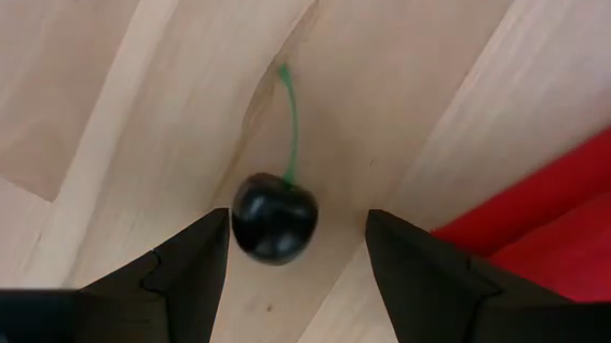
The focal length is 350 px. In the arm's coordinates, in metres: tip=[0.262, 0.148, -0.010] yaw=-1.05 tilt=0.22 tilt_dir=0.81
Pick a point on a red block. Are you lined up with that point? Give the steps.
Red block: pixel (556, 216)
Where the gripper would land: (301, 226)
Gap right in the picture ≈ 0.066 m
Gap up in the picture ≈ 0.008 m
Picture right, in the arm's axes = (cos(yaw), sin(yaw)) = (cos(-1.05), sin(-1.05)) = (0.498, -0.867)
Picture up, in the arm's axes = (-sin(yaw), cos(yaw)) = (0.867, 0.498)
Move = gap right × picture right + gap up × picture up = 0.066 × (0.498, -0.867) + 0.008 × (0.867, 0.498) = (0.040, -0.053) m
New position = tip + move = (0.262, 0.148) + (0.040, -0.053) = (0.302, 0.095) m
Length of the move = √(0.040² + (-0.053)²) = 0.066 m
Lined up (within 0.02 m)? 0.066 ≥ 0.02, so no
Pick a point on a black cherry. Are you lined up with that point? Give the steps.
Black cherry: pixel (274, 219)
Where the gripper would land: (301, 226)
Gap right in the picture ≈ -0.008 m
Gap up in the picture ≈ 0.006 m
Picture right, in the arm's axes = (cos(yaw), sin(yaw)) = (cos(-1.05), sin(-1.05)) = (0.498, -0.867)
Picture up, in the arm's axes = (-sin(yaw), cos(yaw)) = (0.867, 0.498)
Move = gap right × picture right + gap up × picture up = -0.008 × (0.498, -0.867) + 0.006 × (0.867, 0.498) = (0.001, 0.010) m
New position = tip + move = (0.262, 0.148) + (0.001, 0.010) = (0.263, 0.158) m
Length of the move = √(0.001² + 0.010²) = 0.010 m
Lined up (within 0.02 m)? 0.010 < 0.02, so yes
